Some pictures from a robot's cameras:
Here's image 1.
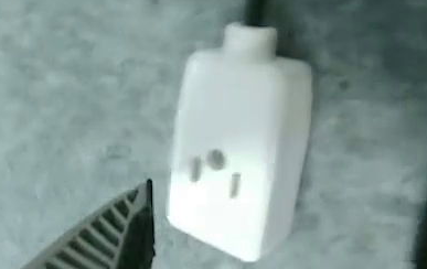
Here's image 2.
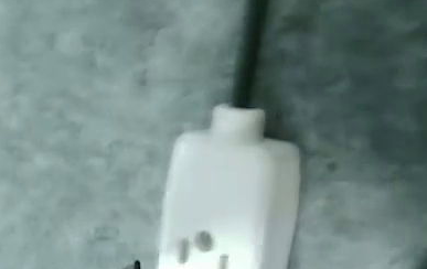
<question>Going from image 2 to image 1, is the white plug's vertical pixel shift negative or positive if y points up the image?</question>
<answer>positive</answer>
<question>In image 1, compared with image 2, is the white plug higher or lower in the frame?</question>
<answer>higher</answer>
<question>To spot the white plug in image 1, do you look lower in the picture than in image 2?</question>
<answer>no</answer>
